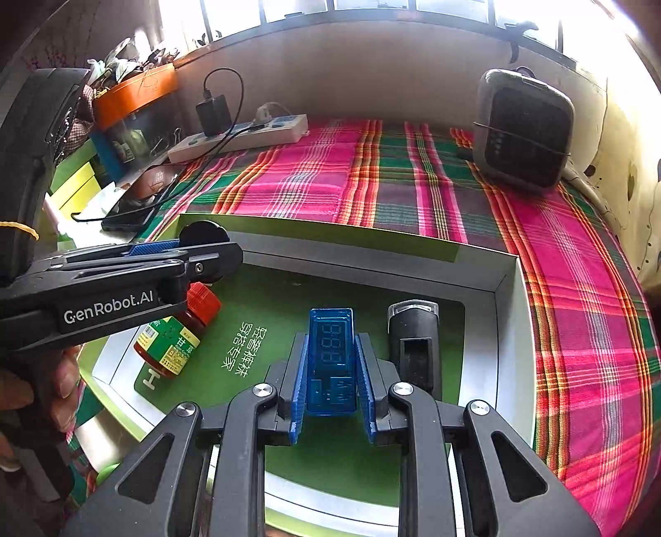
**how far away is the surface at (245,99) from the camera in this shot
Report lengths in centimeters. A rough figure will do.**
41 centimeters.

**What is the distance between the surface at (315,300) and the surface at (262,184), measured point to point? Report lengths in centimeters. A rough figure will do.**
16 centimeters.

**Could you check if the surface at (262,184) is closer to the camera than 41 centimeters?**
Yes.

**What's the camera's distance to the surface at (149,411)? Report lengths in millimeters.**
111 millimeters.

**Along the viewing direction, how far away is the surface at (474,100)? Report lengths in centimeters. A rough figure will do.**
30 centimeters.

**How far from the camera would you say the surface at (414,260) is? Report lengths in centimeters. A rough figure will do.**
14 centimeters.

